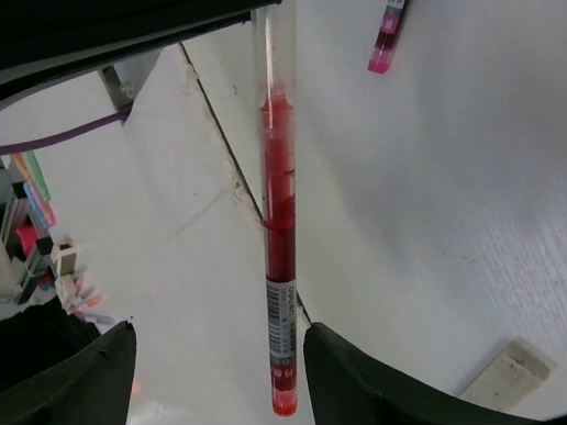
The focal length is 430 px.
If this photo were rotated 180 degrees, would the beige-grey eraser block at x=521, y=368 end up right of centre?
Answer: no
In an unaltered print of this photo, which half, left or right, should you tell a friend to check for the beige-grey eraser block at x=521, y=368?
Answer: right
